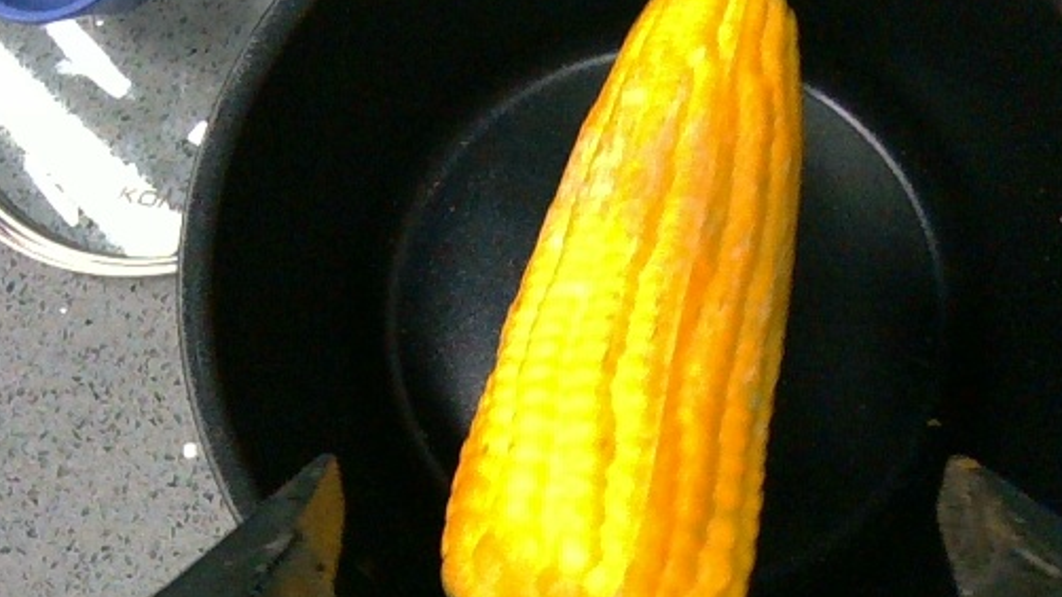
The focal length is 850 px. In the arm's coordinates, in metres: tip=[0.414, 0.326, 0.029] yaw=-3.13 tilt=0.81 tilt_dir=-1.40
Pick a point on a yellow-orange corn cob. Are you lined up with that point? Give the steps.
Yellow-orange corn cob: pixel (599, 543)
Where the gripper would land if it went straight down: (642, 490)
Offset right in the image ≈ -0.008 m
Offset up in the image ≈ -0.009 m
Image right, in the arm's axes = (cos(yaw), sin(yaw)) = (cos(-3.13), sin(-3.13)) = (-1.000, -0.012)
Image up, in the arm's axes = (-sin(yaw), cos(yaw)) = (0.012, -1.000)
Move = offset right · image right + offset up · image up = -0.008 · (-1.000, -0.012) + (-0.009) · (0.012, -1.000) = (0.008, 0.009) m
New position = tip + move = (0.414, 0.326) + (0.008, 0.009) = (0.422, 0.335) m
Length of the move = √(0.008² + 0.009²) = 0.012 m
Lined up (within 0.02 m)? 0.012 < 0.02, so yes
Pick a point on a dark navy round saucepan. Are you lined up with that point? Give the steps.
Dark navy round saucepan: pixel (989, 314)
Where the gripper would land if it went straight down: (642, 490)
Offset right in the image ≈ 0.078 m
Offset up in the image ≈ 0.042 m
Image right, in the arm's axes = (cos(yaw), sin(yaw)) = (cos(-3.13), sin(-3.13)) = (-1.000, -0.012)
Image up, in the arm's axes = (-sin(yaw), cos(yaw)) = (0.012, -1.000)
Move = offset right · image right + offset up · image up = 0.078 · (-1.000, -0.012) + 0.042 · (0.012, -1.000) = (-0.077, -0.043) m
New position = tip + move = (0.414, 0.326) + (-0.077, -0.043) = (0.337, 0.283) m
Length of the move = √((-0.077)² + (-0.043)²) = 0.088 m
Lined up (within 0.02 m)? 0.088 ≥ 0.02, so no
